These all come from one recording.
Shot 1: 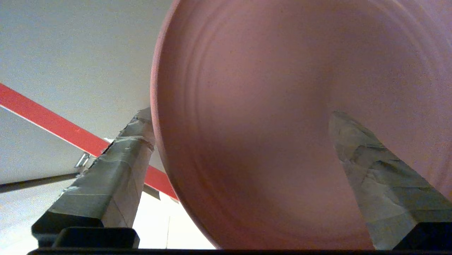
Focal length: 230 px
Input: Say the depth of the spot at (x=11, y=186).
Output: 250 millimetres
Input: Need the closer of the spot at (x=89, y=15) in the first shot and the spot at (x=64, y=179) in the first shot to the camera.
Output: the spot at (x=89, y=15) in the first shot
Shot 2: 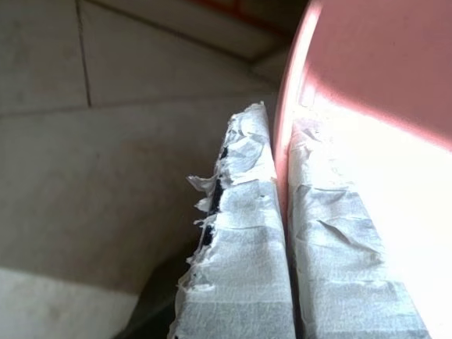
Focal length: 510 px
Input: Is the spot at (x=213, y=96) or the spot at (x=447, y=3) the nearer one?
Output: the spot at (x=447, y=3)
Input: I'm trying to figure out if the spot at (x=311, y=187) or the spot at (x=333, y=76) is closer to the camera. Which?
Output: the spot at (x=311, y=187)
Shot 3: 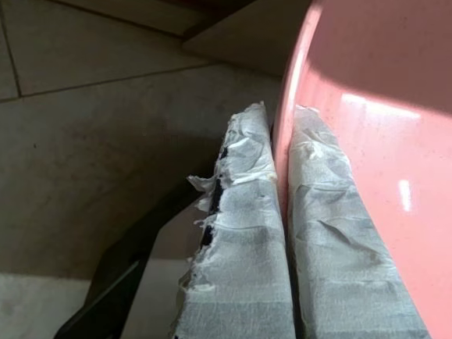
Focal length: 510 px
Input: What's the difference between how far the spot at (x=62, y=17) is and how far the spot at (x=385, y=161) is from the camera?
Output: 487 millimetres
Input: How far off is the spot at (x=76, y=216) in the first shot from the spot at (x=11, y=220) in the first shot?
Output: 325 millimetres
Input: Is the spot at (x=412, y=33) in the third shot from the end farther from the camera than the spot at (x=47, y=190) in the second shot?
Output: no
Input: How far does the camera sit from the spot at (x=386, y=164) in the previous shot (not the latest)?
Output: 150 millimetres
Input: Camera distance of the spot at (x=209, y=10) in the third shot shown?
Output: 593 millimetres
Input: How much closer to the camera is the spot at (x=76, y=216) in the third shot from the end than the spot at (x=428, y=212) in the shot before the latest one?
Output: 87 millimetres
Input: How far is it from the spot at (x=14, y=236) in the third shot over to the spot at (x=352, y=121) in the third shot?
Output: 572 millimetres
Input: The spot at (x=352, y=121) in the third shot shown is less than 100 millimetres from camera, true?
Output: no
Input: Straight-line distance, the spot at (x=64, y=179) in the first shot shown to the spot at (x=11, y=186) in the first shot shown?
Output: 108 millimetres
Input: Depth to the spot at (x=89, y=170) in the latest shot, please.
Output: 663 millimetres
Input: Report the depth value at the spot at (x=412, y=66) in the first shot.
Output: 146 millimetres
